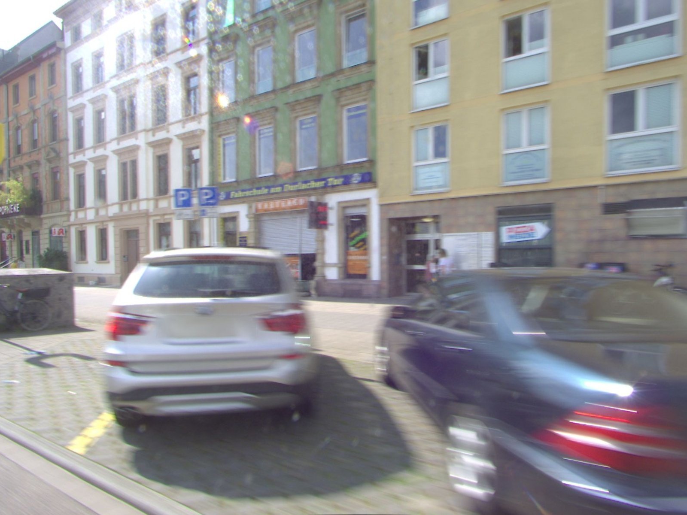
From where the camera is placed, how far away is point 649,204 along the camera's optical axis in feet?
34.9

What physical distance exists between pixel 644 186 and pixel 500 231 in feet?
12.4

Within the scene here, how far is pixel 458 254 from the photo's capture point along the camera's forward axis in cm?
1357

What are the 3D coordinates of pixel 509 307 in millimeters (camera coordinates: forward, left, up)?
(2450, -981, -285)

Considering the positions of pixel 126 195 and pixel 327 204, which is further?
pixel 126 195

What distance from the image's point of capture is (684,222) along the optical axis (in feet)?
33.6

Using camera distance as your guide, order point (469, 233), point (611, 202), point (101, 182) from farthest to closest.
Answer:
1. point (101, 182)
2. point (469, 233)
3. point (611, 202)

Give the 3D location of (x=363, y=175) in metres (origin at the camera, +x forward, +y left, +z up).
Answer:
(15.54, -0.76, 2.88)

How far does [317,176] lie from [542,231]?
28.4 ft

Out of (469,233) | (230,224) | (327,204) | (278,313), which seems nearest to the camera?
(278,313)

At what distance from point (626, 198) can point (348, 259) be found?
926 centimetres

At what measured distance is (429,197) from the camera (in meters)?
14.0

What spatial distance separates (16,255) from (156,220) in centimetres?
1832

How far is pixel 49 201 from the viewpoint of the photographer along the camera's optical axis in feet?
98.0

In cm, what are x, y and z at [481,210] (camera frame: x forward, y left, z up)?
(1315, -434, 141)

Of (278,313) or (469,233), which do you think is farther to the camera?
(469,233)

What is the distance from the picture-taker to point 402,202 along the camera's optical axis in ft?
47.9

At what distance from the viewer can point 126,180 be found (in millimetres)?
24966

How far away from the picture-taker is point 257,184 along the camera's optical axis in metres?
18.9

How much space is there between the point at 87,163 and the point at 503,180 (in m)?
25.8

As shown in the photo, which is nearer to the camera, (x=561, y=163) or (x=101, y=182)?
(x=561, y=163)

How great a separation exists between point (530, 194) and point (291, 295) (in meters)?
10.7

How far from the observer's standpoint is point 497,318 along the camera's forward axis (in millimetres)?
2417
